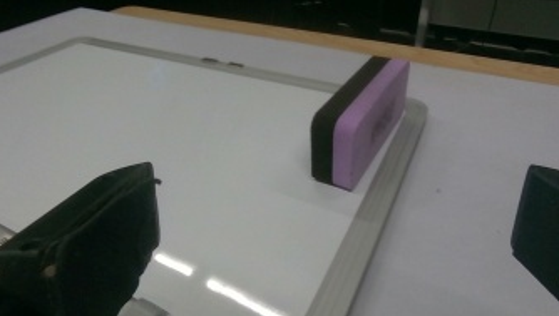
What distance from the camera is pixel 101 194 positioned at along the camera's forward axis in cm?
7.0

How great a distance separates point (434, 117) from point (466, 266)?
6.04 inches

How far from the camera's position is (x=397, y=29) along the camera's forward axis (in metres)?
1.897

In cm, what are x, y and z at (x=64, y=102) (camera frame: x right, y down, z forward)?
(-20.2, -5.2, 35.1)

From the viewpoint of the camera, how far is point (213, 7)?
1718mm

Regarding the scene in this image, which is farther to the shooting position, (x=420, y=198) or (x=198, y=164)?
(x=198, y=164)

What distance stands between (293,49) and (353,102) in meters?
0.246

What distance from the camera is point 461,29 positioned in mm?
1628

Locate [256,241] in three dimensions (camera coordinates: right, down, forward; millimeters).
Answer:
(-12, 47, 207)

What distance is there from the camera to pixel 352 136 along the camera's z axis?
20.5 centimetres

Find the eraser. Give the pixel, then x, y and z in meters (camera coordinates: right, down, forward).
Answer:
(362, 121), at (0.048, -0.021, 0.208)

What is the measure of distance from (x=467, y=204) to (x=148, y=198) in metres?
0.212

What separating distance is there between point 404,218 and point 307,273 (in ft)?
0.247

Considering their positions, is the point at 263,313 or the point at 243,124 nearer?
the point at 263,313

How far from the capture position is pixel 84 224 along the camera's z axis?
0.063m

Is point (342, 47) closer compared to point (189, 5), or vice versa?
point (342, 47)

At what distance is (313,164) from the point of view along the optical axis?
0.234 meters

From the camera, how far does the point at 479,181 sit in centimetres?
24.4
